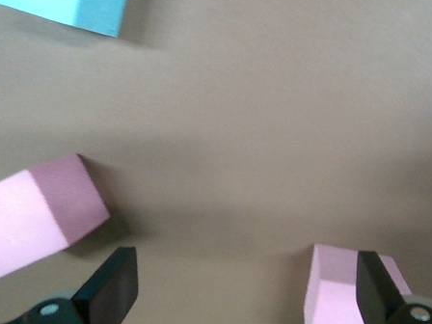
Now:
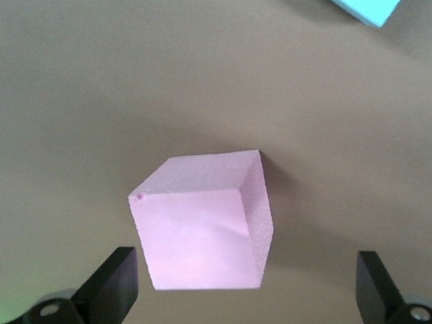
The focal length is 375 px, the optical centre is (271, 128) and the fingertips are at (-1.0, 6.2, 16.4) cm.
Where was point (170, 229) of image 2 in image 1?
out of view
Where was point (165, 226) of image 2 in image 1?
out of view
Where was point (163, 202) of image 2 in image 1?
out of view
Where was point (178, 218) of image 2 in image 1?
out of view
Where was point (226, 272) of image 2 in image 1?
[42, 242]
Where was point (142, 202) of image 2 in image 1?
out of view
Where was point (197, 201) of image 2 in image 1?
[2, 191]
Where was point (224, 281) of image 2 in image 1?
[43, 251]
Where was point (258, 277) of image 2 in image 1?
[68, 238]
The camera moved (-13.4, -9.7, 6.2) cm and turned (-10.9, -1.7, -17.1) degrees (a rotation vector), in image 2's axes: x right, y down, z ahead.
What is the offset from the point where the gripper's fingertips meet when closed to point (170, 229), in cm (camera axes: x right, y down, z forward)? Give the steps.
In image 1: out of view, so can't triangulate
Depth: about 20.1 cm
Right of the camera = (x - centre x) * depth / focal length = (170 - 271) * 20.1 / 375 = -5.4 cm
Down from the camera = (y - centre y) * depth / focal length = (229 - 128) * 20.1 / 375 = 5.4 cm
Offset = (right, down, depth) - fingertips = (-5.4, 5.4, 20.1) - (-1.0, 6.2, 16.4) = (-4.4, -0.8, 3.7) cm
Between the fingers? no
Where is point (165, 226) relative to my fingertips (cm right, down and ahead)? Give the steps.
In image 1: out of view, so can't triangulate
Depth: about 20.1 cm
Right of the camera = (x - centre x) * depth / focal length = (165 - 271) * 20.1 / 375 = -5.7 cm
Down from the camera = (y - centre y) * depth / focal length = (226 - 128) * 20.1 / 375 = 5.3 cm
Offset = (right, down, depth) - fingertips = (-5.7, 5.3, 20.1) - (-1.0, 6.2, 16.4) = (-4.7, -0.9, 3.7) cm
Between the fingers? no
